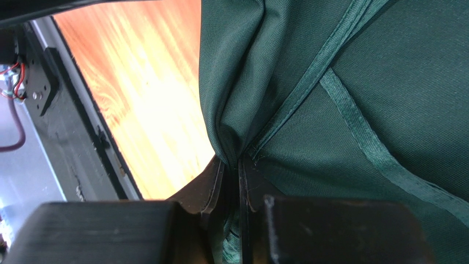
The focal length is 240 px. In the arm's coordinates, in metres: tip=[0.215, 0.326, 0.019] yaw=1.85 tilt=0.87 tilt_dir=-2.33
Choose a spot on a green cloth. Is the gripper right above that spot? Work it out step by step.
Green cloth: at (274, 41)
Going straight down, the gripper lands at: (237, 155)
Gap right in the image ~ 0.030 m
Gap up in the image ~ 0.066 m
Image right, in the arm's axes = (cos(yaw), sin(yaw)) = (cos(1.85), sin(1.85)) = (-0.276, 0.961)
Image up, in the arm's axes = (-sin(yaw), cos(yaw)) = (-0.961, -0.276)
Move = gap right * image right + gap up * image up = 0.030 * (-0.276, 0.961) + 0.066 * (-0.961, -0.276) = (-0.072, 0.011) m
New position = tip + move = (0.215, 0.326) + (-0.072, 0.011) = (0.143, 0.337) m
Length of the move = sqrt((-0.072)**2 + 0.011**2) = 0.073 m
Lined up (within 0.02 m)? 0.073 >= 0.02, so no
